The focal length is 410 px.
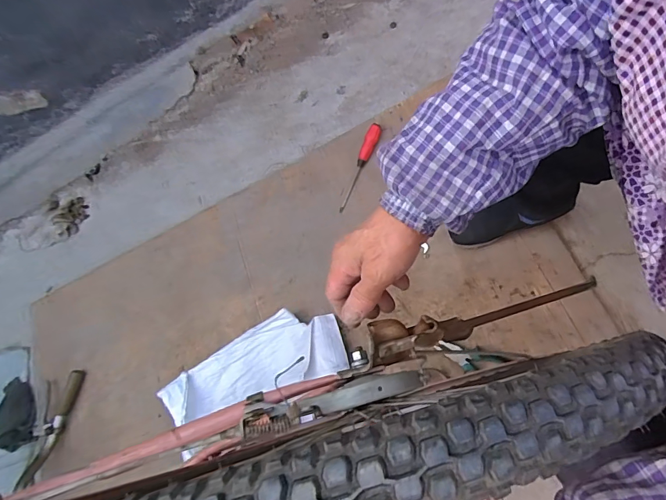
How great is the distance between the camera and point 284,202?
1036 millimetres

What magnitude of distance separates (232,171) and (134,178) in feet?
1.04

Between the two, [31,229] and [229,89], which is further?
[31,229]

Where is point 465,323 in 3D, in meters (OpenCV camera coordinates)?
(0.141, 0.076, 0.427)

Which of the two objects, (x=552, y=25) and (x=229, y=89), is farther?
(x=229, y=89)

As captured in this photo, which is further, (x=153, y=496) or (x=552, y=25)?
(x=552, y=25)

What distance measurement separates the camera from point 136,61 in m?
1.21

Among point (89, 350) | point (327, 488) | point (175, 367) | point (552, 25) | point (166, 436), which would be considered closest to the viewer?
point (327, 488)

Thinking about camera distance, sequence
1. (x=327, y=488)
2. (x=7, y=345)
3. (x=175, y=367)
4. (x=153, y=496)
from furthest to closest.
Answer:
(x=7, y=345) > (x=175, y=367) > (x=153, y=496) > (x=327, y=488)

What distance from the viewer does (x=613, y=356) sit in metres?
0.22

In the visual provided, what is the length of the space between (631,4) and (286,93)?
1.03 metres

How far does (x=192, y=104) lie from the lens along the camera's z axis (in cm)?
123.8

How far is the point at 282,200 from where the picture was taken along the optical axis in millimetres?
1041

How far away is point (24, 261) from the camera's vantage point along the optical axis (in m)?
1.34

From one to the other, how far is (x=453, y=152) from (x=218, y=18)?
110.8 centimetres

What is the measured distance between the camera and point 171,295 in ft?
3.65

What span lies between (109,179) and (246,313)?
0.65 meters

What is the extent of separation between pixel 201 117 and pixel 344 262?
101.0 cm

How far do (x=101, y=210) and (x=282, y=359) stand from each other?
752 millimetres

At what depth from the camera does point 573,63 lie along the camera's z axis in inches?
10.94

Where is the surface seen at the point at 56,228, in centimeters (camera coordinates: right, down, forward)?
(-76.9, -7.3, 129.3)

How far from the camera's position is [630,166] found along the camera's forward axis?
0.37 metres

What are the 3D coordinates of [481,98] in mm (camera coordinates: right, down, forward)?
(120, -122, 307)
